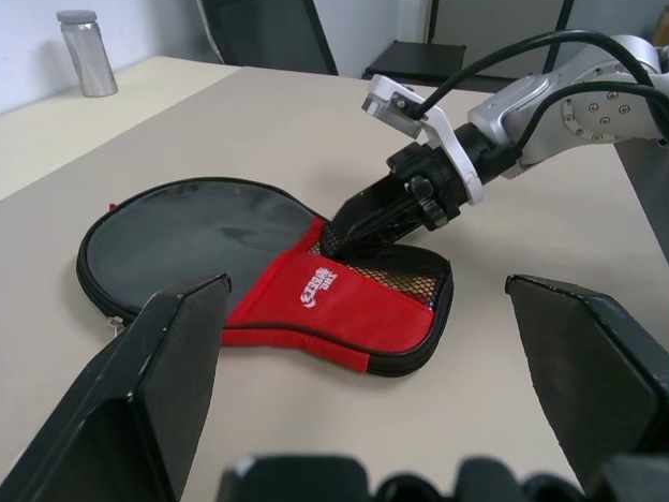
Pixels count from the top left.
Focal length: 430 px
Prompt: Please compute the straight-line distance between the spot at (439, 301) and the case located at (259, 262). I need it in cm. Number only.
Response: 13.2

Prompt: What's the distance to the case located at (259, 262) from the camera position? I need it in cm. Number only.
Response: 31.5

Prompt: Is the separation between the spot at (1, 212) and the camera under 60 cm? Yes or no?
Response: yes

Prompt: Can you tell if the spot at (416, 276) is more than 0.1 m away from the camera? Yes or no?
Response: yes

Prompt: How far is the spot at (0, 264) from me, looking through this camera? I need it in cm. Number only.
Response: 31.4

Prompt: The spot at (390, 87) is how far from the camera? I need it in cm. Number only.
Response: 28.0

